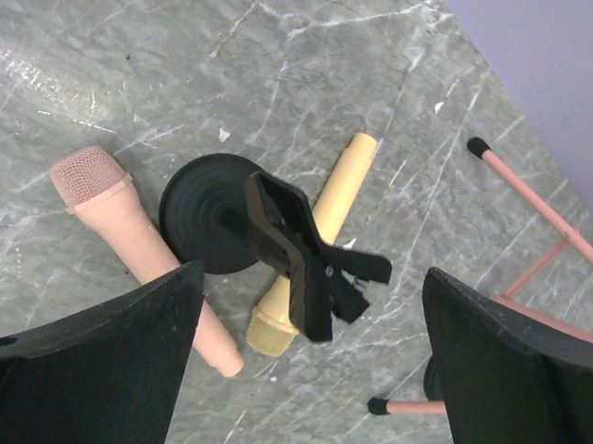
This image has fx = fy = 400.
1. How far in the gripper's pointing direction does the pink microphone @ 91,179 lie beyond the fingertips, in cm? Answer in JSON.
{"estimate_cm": 11.4}
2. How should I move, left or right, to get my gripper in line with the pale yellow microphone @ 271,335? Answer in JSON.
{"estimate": "left"}
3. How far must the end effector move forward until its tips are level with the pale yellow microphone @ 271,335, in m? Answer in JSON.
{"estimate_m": 0.072}
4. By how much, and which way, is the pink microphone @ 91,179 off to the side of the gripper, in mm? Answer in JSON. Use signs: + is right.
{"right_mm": -159}
